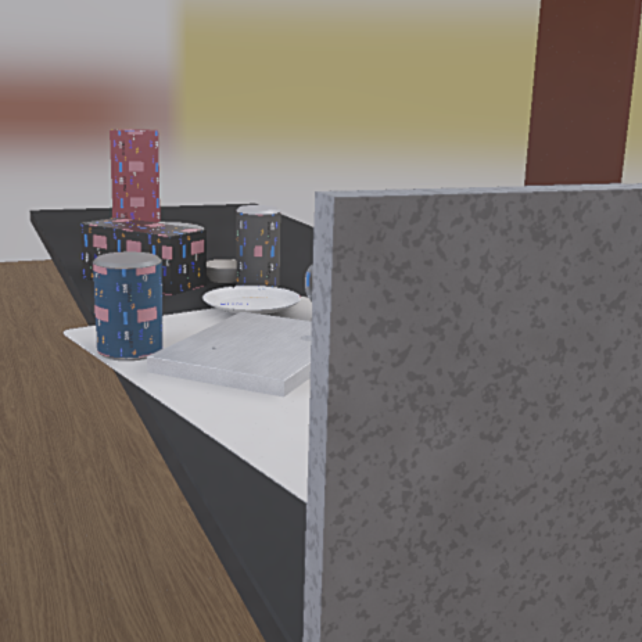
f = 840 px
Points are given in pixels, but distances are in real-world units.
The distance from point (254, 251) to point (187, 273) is 10.4 centimetres.
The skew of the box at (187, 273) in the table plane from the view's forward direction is 58 degrees.
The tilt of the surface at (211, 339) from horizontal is 0 degrees.
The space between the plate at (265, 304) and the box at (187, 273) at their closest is 6.7 centimetres.
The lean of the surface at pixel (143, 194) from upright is 0 degrees.
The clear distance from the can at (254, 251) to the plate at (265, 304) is 2.7 centimetres.
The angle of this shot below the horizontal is 16 degrees.
